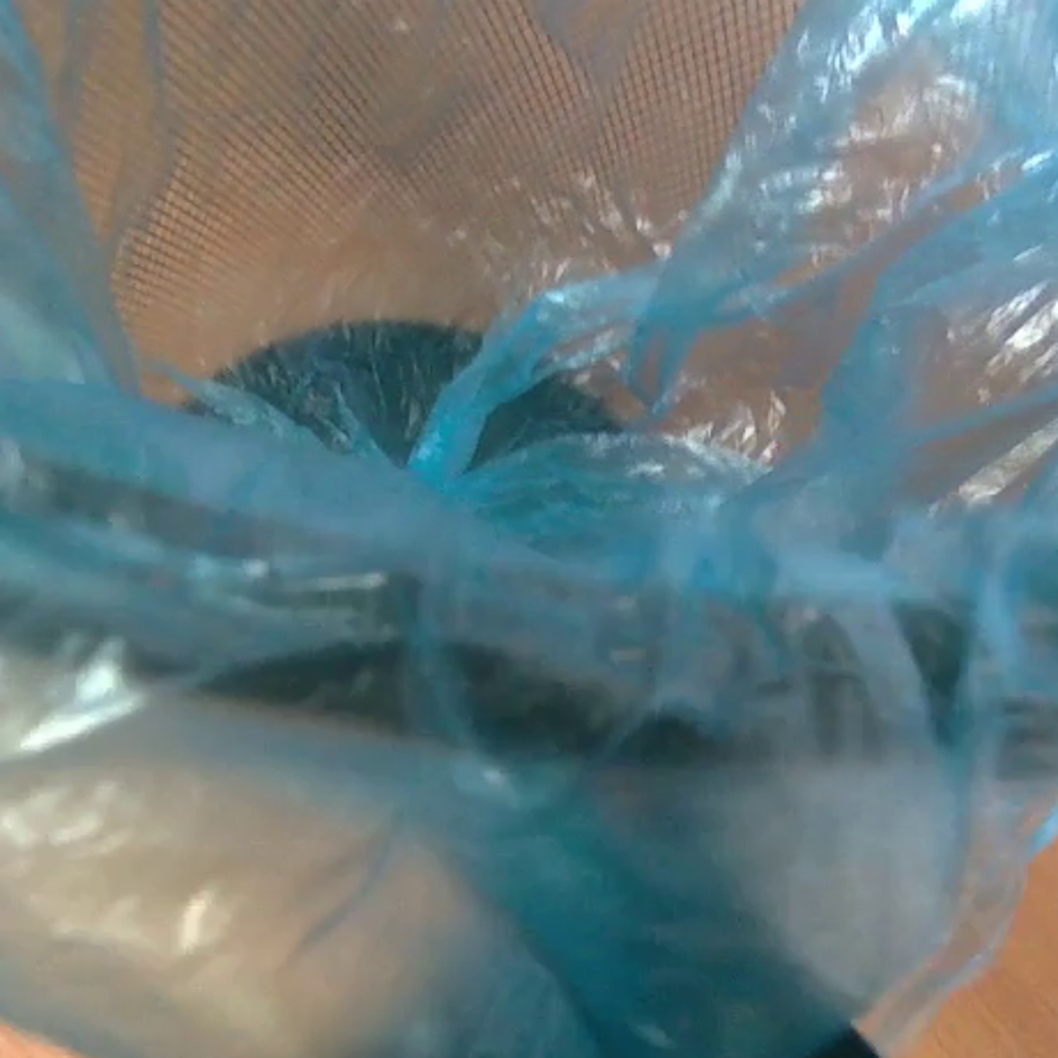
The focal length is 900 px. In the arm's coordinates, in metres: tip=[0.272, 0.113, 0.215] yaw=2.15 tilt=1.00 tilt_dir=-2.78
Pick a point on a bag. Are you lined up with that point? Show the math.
Bag: at (576, 477)
Spot straight below the gripper: (421, 919)
Offset right in the picture ≈ 0.045 m
Offset up in the picture ≈ 0.162 m
Picture right, in the arm's axes = (cos(yaw), sin(yaw)) = (cos(2.15), sin(2.15)) = (-0.547, 0.837)
Picture up, in the arm's axes = (-sin(yaw), cos(yaw)) = (-0.837, -0.547)
Move = offset right × picture right + offset up × picture up = 0.045 × (-0.547, 0.837) + 0.162 × (-0.837, -0.547) = (-0.160, -0.051) m
Goal = tip + move = (0.272, 0.113) + (-0.160, -0.051) = (0.112, 0.062) m
Length of the move = √((-0.160)² + (-0.051)²) = 0.168 m
Lined up (within 0.02 m)? 0.168 ≥ 0.02, so no
